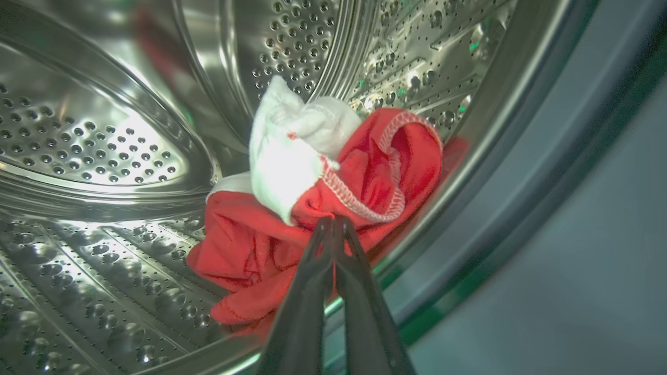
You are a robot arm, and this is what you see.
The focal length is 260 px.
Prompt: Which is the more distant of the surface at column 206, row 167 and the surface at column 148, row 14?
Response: The surface at column 206, row 167.

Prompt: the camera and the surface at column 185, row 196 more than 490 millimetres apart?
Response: No.

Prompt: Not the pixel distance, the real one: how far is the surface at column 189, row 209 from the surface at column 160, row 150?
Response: Approx. 87 millimetres.

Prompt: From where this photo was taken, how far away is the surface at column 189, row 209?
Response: Approx. 351 millimetres.

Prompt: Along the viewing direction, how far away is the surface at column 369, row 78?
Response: Approx. 313 millimetres.

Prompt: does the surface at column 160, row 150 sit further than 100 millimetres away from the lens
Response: Yes.

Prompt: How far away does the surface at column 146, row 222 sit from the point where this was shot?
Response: Approx. 322 millimetres.

